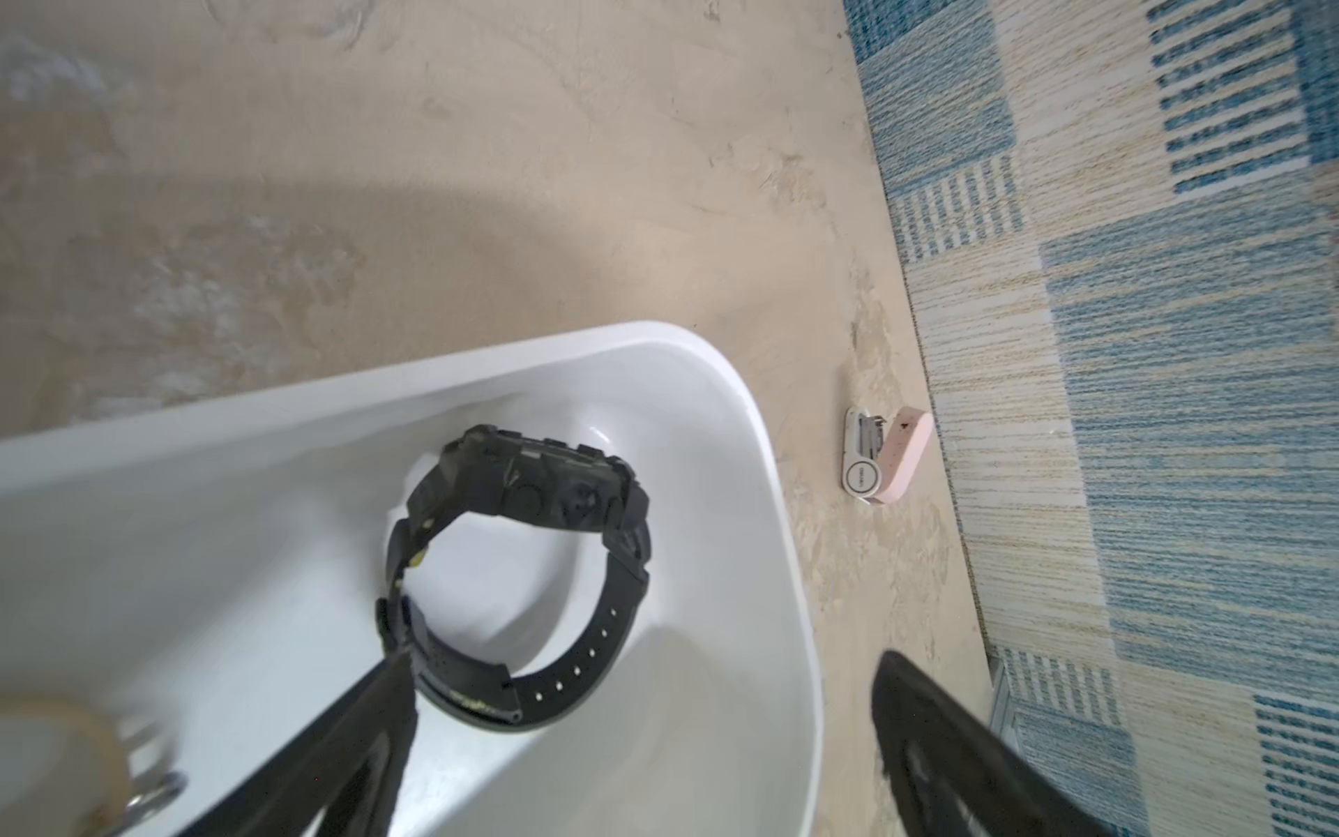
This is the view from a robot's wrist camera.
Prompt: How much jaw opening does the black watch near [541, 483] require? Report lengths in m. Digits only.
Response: 0.078

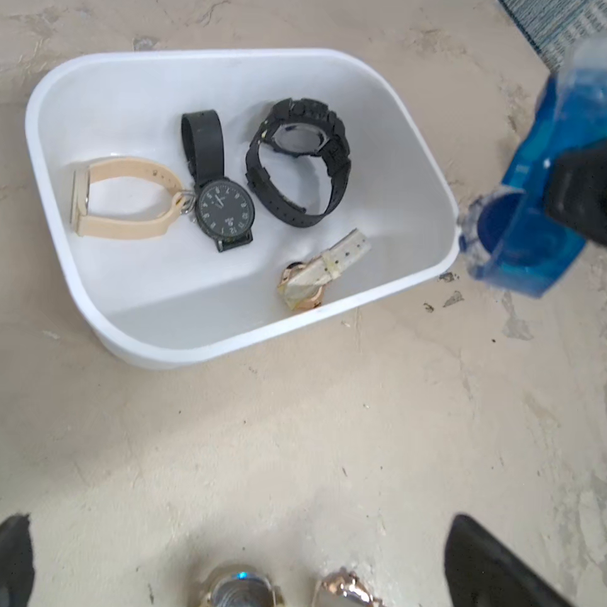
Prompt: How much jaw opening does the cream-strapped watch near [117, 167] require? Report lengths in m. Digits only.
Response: 0.071

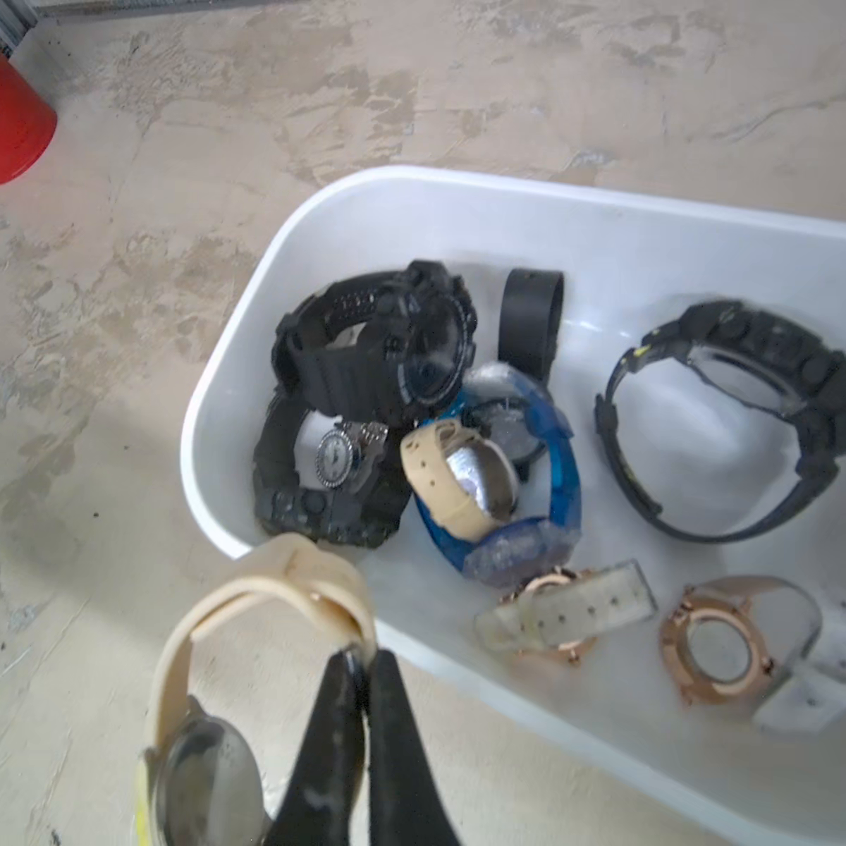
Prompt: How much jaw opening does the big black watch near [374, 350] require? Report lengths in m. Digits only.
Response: 0.080

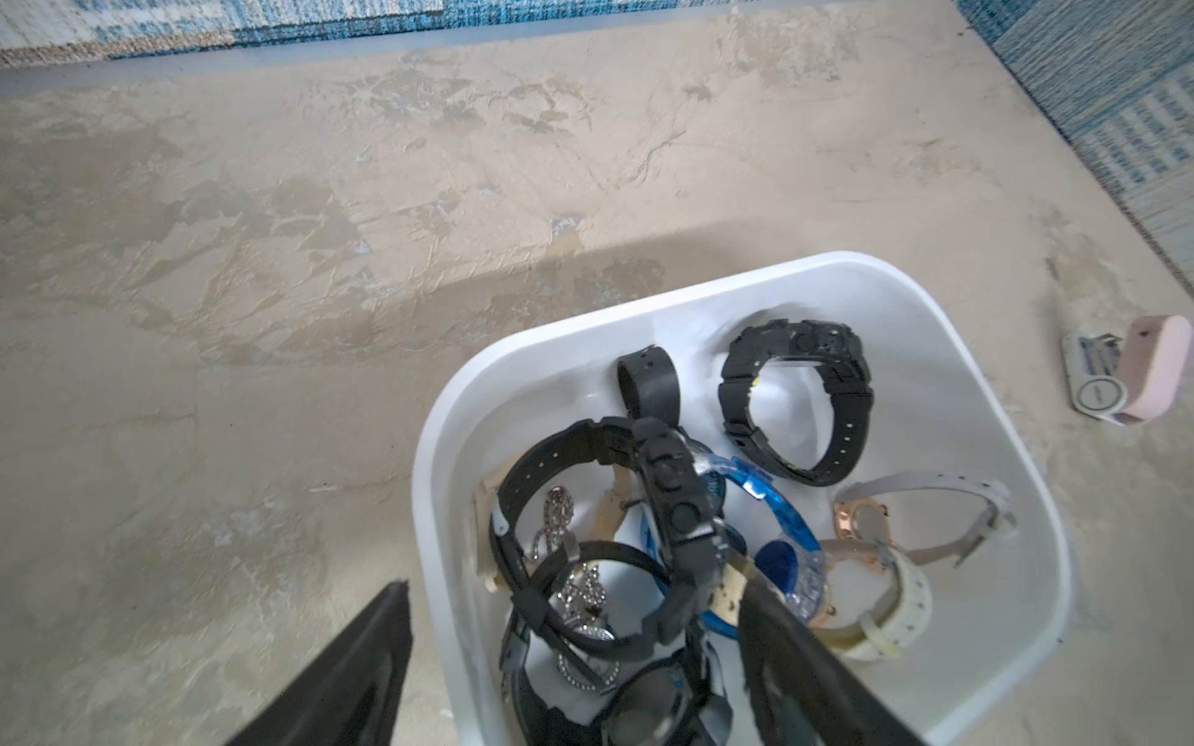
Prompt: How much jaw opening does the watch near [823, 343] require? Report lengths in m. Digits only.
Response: 0.078

